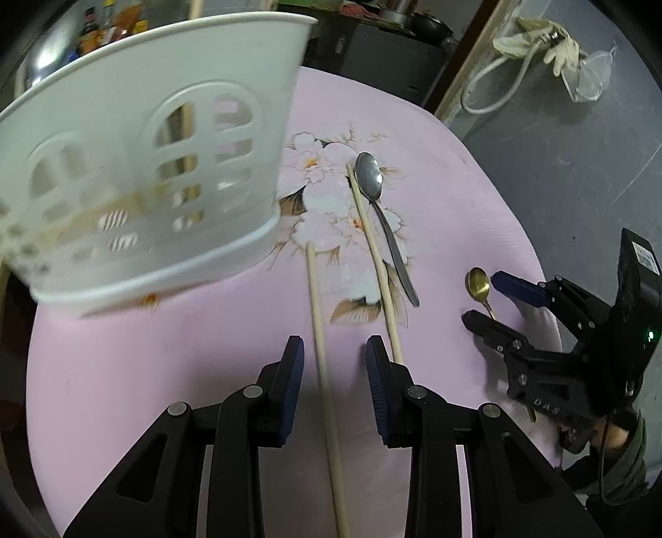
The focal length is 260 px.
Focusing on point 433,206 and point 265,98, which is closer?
point 265,98

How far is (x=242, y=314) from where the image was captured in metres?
0.134

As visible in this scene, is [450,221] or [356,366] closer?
[356,366]

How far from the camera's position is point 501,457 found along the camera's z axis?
4.5 centimetres

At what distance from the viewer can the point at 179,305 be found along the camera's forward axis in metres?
0.126

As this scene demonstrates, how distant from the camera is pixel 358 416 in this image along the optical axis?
124 mm

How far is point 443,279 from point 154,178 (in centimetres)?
19.8

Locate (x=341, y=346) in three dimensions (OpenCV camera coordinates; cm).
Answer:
(0.5, 3.8, 14.1)

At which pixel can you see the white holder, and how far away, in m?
[137, 166], 0.062 m

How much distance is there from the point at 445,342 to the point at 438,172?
0.682 feet

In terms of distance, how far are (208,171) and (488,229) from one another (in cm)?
27.5

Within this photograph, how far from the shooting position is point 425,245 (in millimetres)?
203

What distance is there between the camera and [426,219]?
0.720 ft

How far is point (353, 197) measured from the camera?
0.202 metres

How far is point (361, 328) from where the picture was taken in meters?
0.149

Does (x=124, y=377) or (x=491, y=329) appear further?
(x=491, y=329)

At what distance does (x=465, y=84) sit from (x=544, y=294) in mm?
897

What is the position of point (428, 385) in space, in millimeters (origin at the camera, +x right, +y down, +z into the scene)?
(61, 67, 143)
